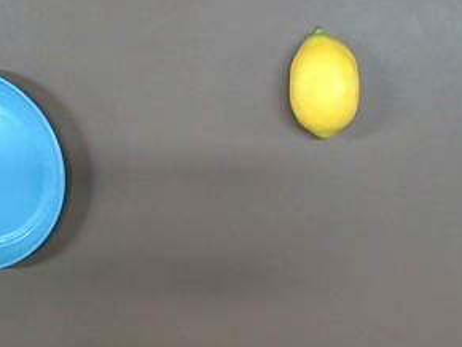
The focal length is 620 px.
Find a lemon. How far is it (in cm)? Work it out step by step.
Pixel: (322, 72)
Endpoints: (324, 32), (324, 137)
Size in the image = 137 - 32 = 105 px
Actual size: about 8.9 cm
Distance = focal length * actual size / size in the image = 620 * 8.9 / 105 = 52.6 cm
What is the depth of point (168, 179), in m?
0.599
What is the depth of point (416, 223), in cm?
59.4
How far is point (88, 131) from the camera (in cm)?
59.3
